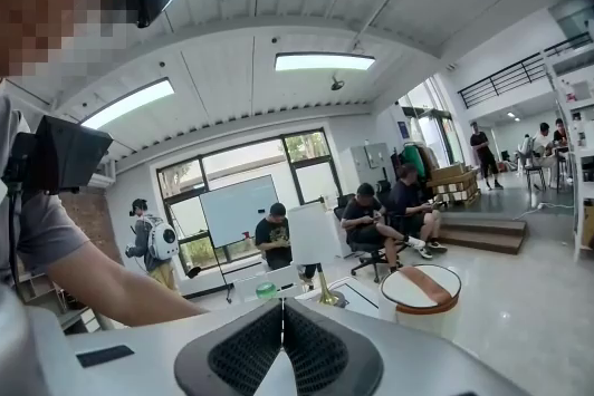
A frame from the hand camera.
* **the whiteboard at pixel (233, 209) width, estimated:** 3.8 ft
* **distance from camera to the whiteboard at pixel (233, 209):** 8.6 ft
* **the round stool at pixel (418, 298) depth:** 0.7 ft
